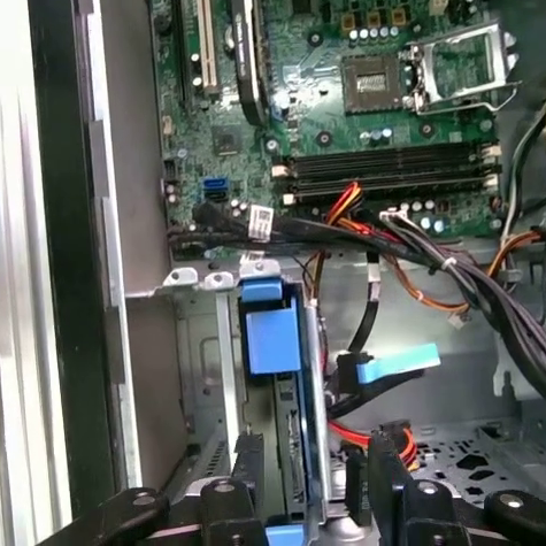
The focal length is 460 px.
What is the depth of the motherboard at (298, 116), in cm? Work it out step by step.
Actual span ≈ 24.2 cm
Edges: (161, 116), (494, 116)
Span in pixels = 494 − 161 = 333 px
Distance = focal length × actual span ÷ span in pixels = 460 × 24.2 ÷ 333 = 33.4 cm
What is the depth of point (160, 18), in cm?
32.8
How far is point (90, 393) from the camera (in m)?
0.179
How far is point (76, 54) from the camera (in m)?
0.179
